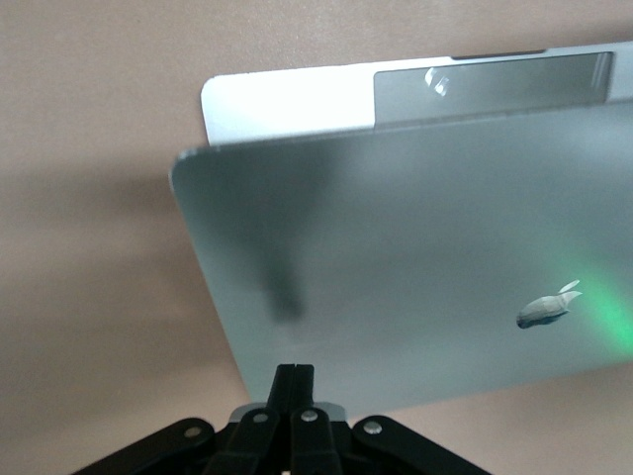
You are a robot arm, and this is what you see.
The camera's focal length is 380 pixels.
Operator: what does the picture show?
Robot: A wrist camera view of a silver laptop on a tan surface, with a black gripper at the bottom edge.
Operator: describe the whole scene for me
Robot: A silver laptop with an apple-shaped logo on its lid sits on a plain tan surface, running off the right side of the view. The lid is angled over the base, part of which shows along the top with the trackpad visible. Black gripper parts with screws come in from the bottom, and there's a green glow on the lid near the logo.
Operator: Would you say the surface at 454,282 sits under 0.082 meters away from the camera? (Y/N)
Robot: N
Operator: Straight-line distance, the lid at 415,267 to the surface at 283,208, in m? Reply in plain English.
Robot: Estimated: 0.07 meters.
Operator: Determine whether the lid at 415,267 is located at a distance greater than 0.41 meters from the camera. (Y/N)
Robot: N
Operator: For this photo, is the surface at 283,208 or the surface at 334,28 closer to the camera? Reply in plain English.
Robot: The surface at 283,208 is closer.
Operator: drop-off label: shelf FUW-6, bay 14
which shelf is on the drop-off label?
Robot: shelf FUW-6
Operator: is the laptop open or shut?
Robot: It's partly open, with the lid raised off the base.
